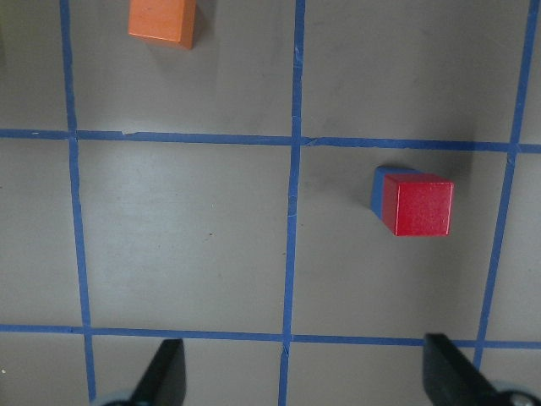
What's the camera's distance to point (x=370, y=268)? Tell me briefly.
In camera coordinates, point (x=370, y=268) has a depth of 46.5 centimetres.
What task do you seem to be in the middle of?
Stacking coloured blocks
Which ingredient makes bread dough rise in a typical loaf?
Yeast
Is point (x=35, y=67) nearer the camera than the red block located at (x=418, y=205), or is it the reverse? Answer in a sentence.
Of point (x=35, y=67) and the red block located at (x=418, y=205), the lower depth value goes to the red block located at (x=418, y=205).
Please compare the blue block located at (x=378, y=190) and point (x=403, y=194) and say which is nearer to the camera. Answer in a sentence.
In the comparison between the blue block located at (x=378, y=190) and point (x=403, y=194), the closer to the camera is point (x=403, y=194).
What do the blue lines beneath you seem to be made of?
Adhesive tape
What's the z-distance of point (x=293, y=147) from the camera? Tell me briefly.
Point (x=293, y=147) lies at roughly 43.4 centimetres from the camera.
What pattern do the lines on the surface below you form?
A grid
